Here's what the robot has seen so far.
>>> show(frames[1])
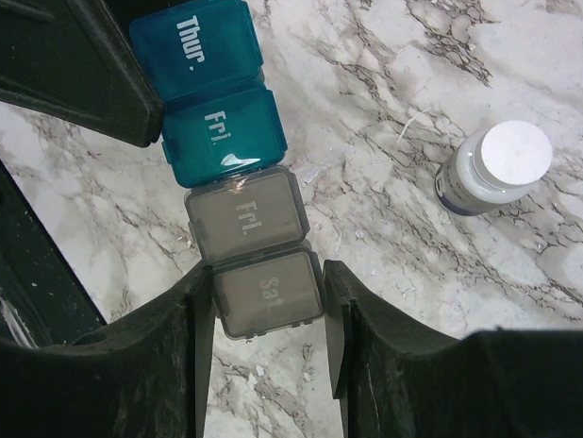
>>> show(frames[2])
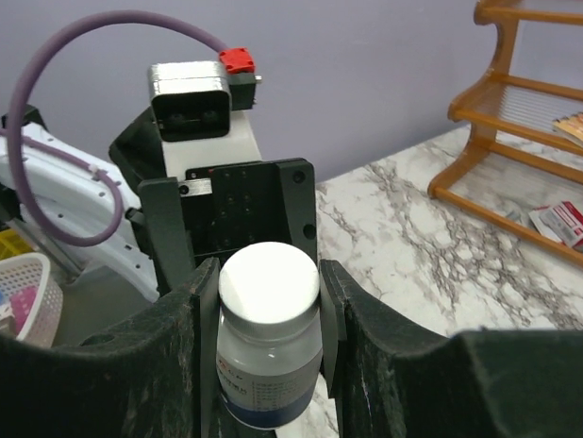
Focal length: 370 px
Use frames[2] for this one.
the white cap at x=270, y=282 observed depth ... 13.7cm.
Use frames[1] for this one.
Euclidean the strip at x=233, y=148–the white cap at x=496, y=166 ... 16.1cm.
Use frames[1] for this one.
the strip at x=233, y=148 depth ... 12.3cm.
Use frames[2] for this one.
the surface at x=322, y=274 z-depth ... 12.3cm.
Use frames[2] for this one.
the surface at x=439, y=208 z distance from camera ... 65.7cm.
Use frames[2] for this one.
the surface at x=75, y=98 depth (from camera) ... 56.4cm.
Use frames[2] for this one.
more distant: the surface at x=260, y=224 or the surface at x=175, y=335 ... The surface at x=260, y=224.
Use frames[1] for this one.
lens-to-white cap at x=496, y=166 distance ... 21.0cm.
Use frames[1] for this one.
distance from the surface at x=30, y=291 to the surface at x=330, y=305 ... 32.2cm.
